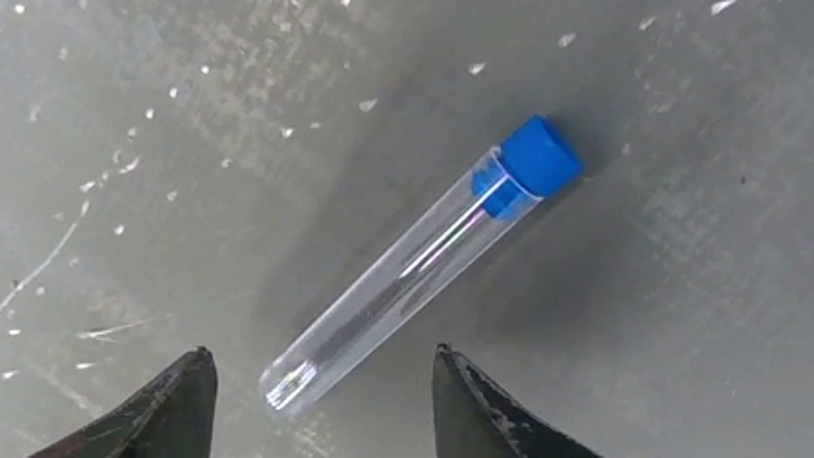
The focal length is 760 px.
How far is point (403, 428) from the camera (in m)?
0.173
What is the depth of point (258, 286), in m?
0.164
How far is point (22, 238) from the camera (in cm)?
17.2
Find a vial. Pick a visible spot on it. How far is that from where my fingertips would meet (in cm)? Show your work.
Where the fingertips would meet: at (322, 366), depth: about 14.9 cm
Vial: at (420, 267), depth: about 15.4 cm
Forward = object depth - fingertip depth = 15.4 - 14.9 = 0.5 cm
Right of the fingertips: about 2.0 cm
Down from the fingertips: about -1.9 cm
Straight-line distance = sqrt(forward^2 + right^2 + down^2) = sqrt(0.5^2 + 2.0^2 + (-1.9)^2) = 2.8 cm
